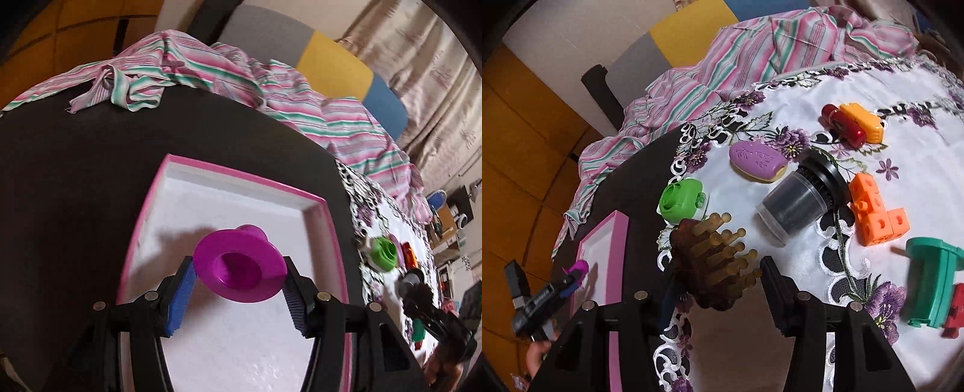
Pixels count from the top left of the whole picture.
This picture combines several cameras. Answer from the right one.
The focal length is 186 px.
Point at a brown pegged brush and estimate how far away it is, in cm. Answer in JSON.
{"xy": [714, 263], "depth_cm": 9.8}
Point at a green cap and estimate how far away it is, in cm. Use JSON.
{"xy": [682, 201], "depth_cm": 19.0}
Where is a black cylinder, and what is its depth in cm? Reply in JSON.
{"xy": [801, 202], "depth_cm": 12.4}
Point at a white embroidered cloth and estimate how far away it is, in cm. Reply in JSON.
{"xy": [798, 75], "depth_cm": 28.0}
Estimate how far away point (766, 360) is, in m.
0.11
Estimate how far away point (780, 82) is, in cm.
28.9
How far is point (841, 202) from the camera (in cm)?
11.8
